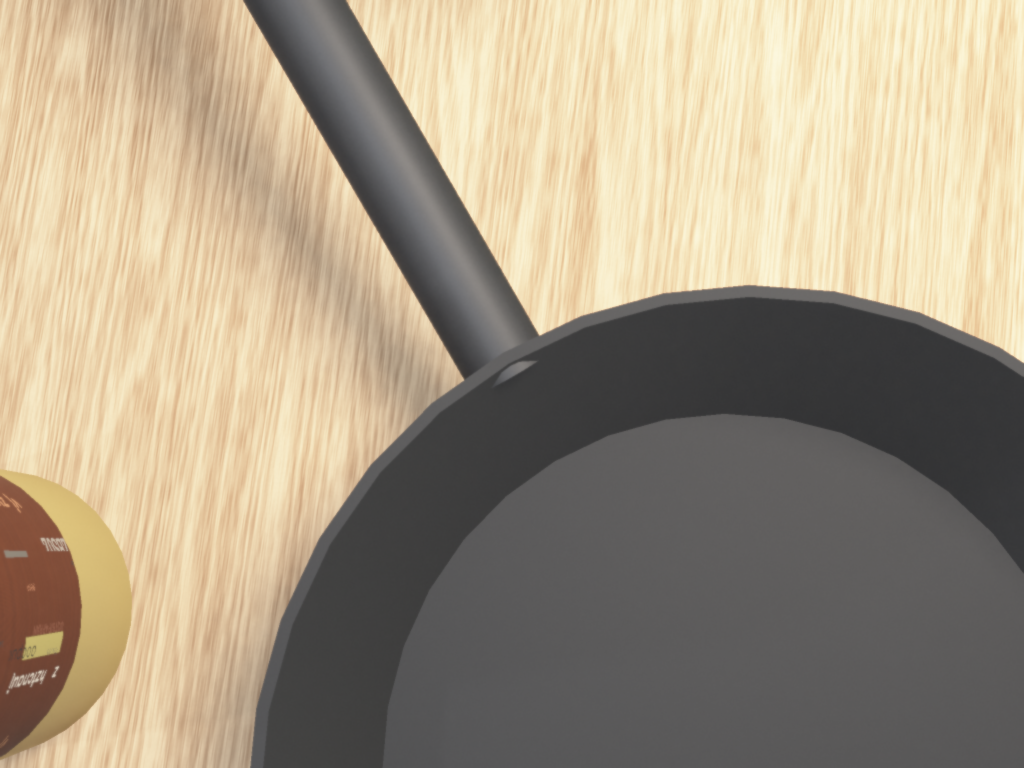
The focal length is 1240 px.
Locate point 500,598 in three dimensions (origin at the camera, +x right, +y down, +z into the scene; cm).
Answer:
(-0.3, 5.7, 33.2)

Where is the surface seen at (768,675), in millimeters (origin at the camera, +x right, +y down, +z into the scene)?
(68, 77, 330)

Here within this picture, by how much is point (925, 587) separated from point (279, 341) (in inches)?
7.40

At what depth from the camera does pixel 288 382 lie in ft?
1.130

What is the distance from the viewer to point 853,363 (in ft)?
1.038

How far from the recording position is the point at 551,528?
13.19 inches

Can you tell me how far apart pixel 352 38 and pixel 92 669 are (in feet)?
0.554

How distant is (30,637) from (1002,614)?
0.243 m

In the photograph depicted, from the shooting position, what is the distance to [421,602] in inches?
13.05

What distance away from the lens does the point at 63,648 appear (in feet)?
0.938

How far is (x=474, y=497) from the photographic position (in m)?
0.327

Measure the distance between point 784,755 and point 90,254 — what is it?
9.20 inches

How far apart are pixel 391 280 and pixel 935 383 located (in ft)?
0.484

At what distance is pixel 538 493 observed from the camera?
1.103 ft

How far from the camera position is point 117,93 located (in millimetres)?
356

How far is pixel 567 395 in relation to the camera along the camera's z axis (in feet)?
1.043

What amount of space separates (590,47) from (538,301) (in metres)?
0.076

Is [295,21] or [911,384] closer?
[295,21]

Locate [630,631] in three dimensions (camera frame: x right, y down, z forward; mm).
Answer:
(32, 66, 331)

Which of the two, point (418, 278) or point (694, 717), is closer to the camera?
point (418, 278)
